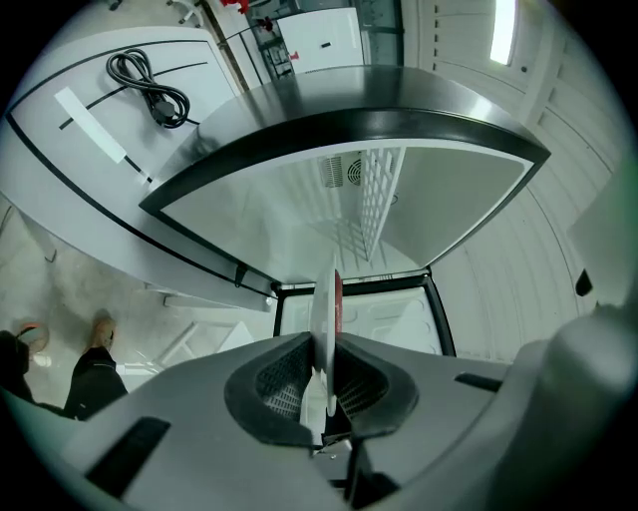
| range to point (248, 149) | 8.2 cm |
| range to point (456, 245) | 24.6 cm |
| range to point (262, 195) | 34.5 cm |
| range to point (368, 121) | 6.9 cm |
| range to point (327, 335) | 8.9 cm |
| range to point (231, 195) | 22.5 cm |
